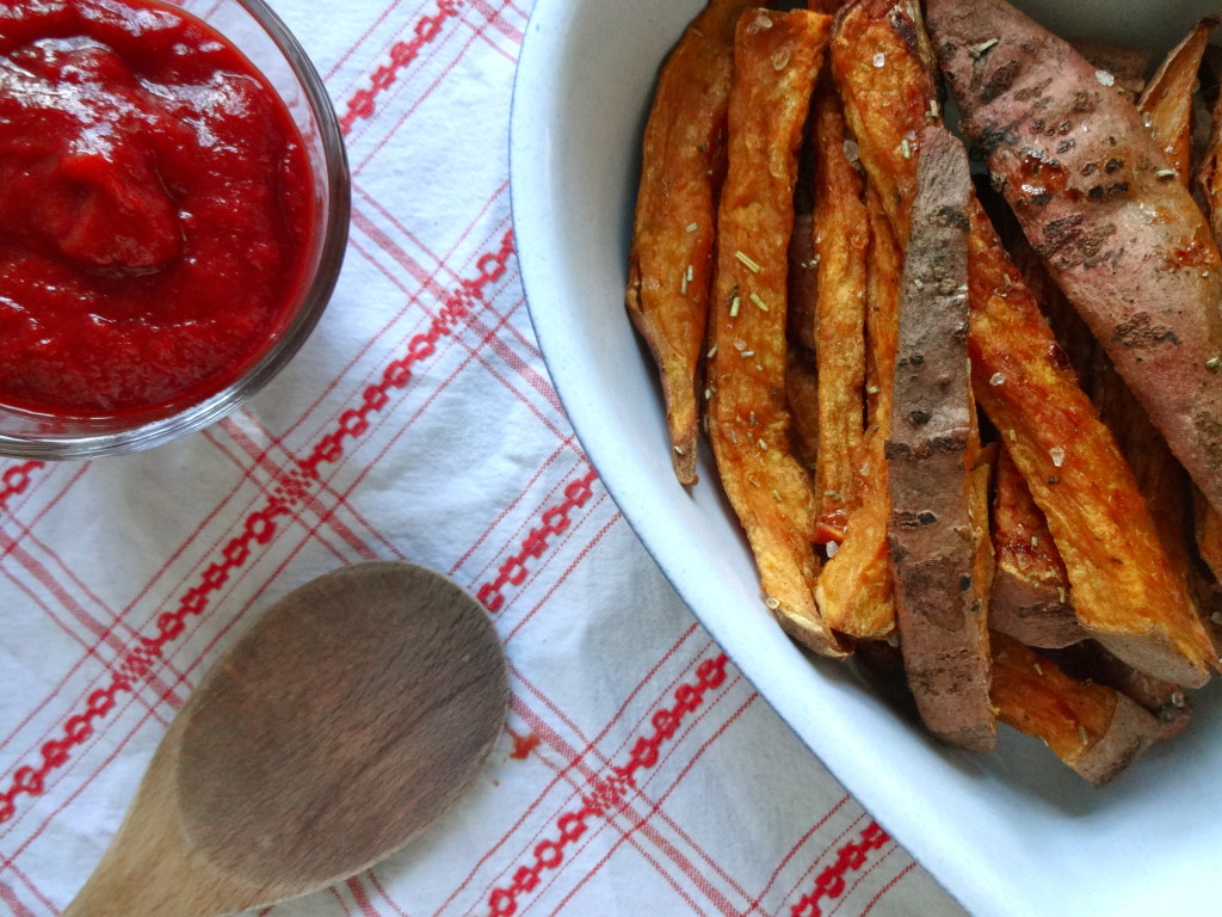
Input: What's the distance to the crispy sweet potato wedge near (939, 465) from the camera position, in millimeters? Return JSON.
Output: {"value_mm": 262}
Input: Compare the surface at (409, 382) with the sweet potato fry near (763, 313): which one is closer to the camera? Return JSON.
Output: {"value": "sweet potato fry near (763, 313)"}
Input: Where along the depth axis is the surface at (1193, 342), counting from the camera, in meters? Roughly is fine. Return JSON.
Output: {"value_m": 0.26}
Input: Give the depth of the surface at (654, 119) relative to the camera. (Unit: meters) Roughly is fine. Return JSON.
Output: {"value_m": 0.29}
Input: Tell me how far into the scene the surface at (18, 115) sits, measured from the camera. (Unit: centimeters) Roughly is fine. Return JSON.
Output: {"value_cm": 28}
